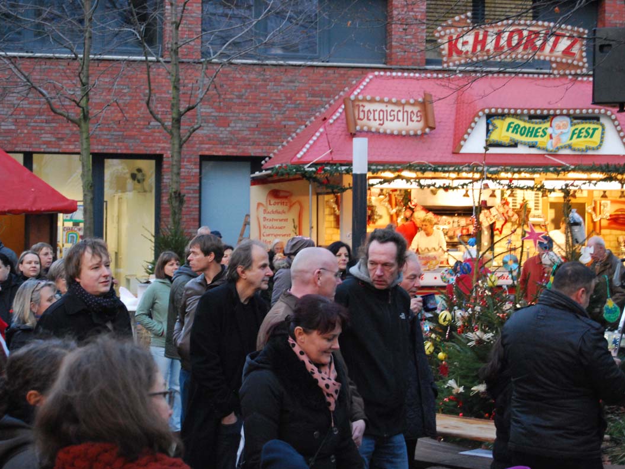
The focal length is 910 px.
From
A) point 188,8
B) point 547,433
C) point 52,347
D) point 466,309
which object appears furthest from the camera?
point 188,8

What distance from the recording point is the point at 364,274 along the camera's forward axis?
5.29m

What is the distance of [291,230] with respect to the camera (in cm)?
1793

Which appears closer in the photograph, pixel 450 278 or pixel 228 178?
pixel 450 278

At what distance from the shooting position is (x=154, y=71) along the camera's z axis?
19.4m

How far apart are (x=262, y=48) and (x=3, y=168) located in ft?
20.4

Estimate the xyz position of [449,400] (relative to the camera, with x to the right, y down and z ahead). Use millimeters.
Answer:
(1264, 1533, 8459)

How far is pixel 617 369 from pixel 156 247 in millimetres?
10894

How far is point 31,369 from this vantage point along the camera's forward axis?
10.9ft

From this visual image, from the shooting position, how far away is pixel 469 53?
1641cm

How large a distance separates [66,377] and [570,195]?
15.0 meters

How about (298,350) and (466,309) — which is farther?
(466,309)

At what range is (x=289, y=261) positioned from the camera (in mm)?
9396

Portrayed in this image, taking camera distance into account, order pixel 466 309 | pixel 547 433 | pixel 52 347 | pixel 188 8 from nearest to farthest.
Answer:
pixel 52 347 < pixel 547 433 < pixel 466 309 < pixel 188 8

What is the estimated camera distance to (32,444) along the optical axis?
10.2ft

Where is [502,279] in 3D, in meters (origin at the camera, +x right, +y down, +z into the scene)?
(2.32, 0.55, 11.16)

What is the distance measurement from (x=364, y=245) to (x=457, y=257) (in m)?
11.0

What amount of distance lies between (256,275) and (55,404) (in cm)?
314

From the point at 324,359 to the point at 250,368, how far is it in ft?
1.09

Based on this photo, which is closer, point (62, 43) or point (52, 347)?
point (52, 347)

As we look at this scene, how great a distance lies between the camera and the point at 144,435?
96.0 inches

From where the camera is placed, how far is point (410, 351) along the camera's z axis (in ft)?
18.1

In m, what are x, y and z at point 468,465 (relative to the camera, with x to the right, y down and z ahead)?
(1.20, 1.77, 7.04)
